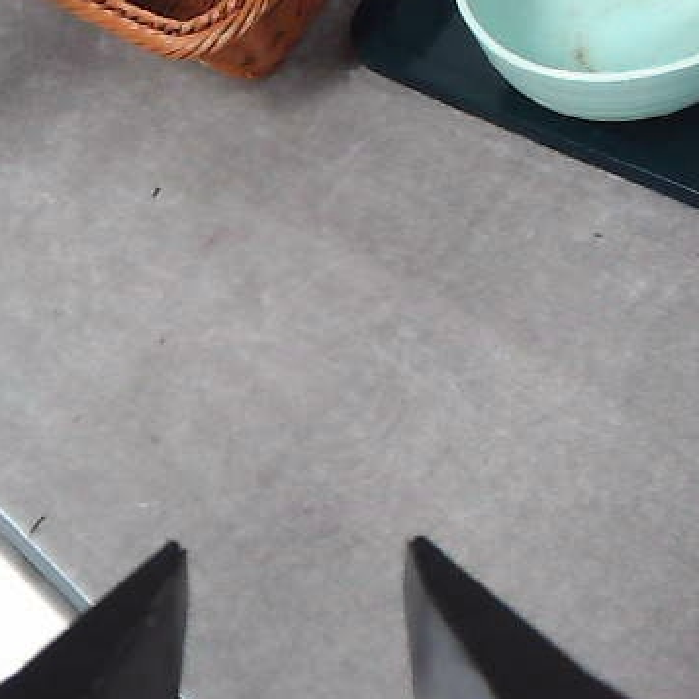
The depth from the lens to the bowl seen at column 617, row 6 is 14 in.
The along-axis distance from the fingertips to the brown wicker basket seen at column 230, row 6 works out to 11 in.
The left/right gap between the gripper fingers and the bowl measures 5 in to the right.
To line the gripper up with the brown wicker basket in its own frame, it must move 3 in up.
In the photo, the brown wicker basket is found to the left of the gripper.
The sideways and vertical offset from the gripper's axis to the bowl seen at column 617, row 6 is 5 in to the right and 3 in up.
